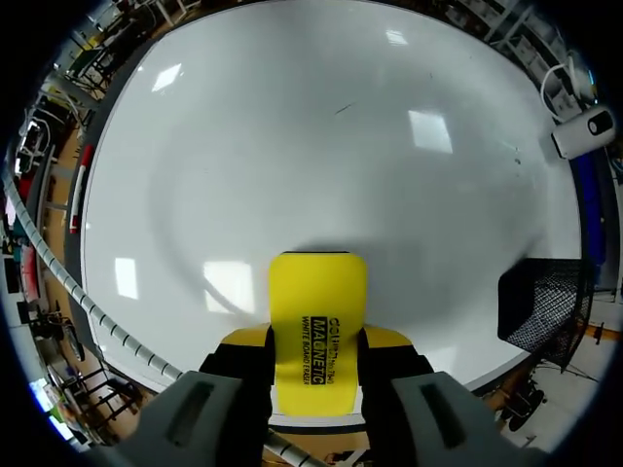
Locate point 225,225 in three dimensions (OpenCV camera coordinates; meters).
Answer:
(-0.065, -0.009, 0.135)

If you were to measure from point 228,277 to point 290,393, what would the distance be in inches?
3.44

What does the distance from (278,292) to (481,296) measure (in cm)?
16.9

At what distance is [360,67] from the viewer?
5.70 inches

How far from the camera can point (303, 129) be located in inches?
5.51

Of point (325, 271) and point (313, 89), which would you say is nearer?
point (325, 271)

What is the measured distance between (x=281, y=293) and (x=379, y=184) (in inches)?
3.87

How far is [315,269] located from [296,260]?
10mm

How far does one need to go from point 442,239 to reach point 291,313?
0.395 ft

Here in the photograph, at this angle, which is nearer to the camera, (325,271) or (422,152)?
(325,271)

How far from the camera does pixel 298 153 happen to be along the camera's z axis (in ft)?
0.455

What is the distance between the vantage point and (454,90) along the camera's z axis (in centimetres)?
14.4

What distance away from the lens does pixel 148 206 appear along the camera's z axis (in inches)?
5.36

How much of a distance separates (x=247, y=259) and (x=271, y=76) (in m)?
0.166

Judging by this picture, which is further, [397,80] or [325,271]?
[397,80]

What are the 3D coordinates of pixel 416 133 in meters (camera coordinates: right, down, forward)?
(0.083, -0.087, 0.140)

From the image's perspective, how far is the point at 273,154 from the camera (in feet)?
0.455

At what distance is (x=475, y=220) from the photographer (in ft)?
0.446

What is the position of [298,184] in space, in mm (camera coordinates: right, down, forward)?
(-13, -37, 137)

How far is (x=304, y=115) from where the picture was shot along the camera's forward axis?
0.141 meters

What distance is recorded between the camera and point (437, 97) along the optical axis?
143mm
